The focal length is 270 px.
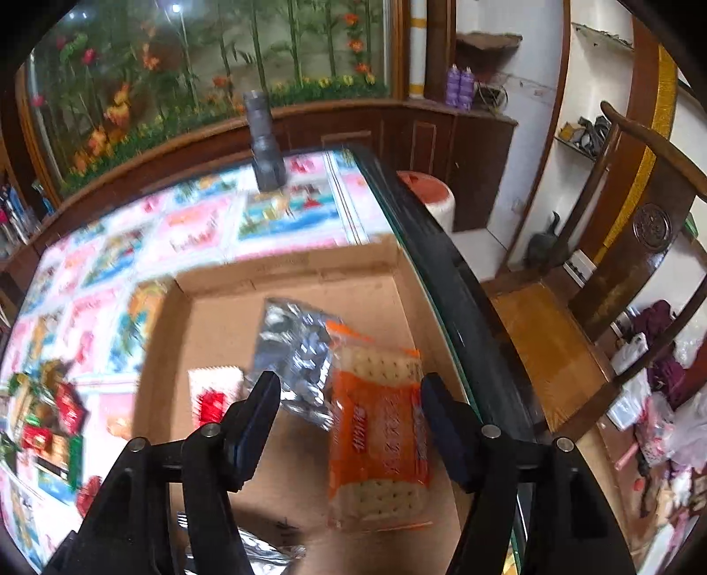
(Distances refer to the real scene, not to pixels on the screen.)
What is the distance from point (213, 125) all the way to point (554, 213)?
151.2 centimetres

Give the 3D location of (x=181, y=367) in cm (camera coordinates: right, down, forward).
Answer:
(-13.9, 5.1, 19.1)

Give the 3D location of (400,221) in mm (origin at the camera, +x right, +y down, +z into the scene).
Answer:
(60, -96, 300)

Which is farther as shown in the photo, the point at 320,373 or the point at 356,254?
the point at 356,254

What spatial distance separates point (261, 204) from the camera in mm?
341

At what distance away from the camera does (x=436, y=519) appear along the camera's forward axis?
0.121 metres

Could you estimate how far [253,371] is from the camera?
0.528 feet

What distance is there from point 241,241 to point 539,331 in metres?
0.615

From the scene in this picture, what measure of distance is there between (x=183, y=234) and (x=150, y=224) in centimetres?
11.0

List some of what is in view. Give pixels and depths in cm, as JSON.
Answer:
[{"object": "orange cracker packet", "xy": [380, 425], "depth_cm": 13.2}, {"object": "silver pouch", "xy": [296, 354], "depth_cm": 16.7}]

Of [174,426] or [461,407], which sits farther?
[174,426]

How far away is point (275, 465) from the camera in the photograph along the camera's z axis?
14.5 centimetres

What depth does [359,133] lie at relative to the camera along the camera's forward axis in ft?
3.402

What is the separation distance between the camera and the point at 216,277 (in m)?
0.215

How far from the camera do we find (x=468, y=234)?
146.8 centimetres

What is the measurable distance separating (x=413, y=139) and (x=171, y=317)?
1258mm

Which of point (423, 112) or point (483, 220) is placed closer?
point (423, 112)

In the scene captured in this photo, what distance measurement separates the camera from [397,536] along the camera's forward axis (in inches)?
4.57
